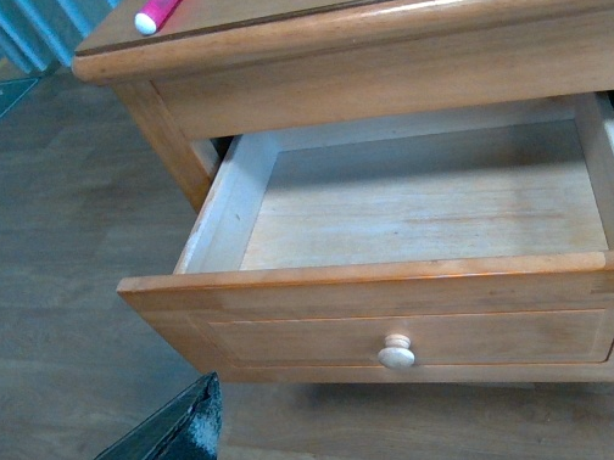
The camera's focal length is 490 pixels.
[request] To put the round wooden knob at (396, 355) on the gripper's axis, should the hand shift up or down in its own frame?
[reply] down
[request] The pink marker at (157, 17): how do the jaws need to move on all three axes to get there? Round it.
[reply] left 17 centimetres; up 6 centimetres; forward 33 centimetres
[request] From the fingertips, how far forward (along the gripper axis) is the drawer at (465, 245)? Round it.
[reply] 31 centimetres
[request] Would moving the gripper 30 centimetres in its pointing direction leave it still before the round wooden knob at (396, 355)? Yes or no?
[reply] no
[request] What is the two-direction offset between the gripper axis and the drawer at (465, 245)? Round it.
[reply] right 7 centimetres; down 12 centimetres
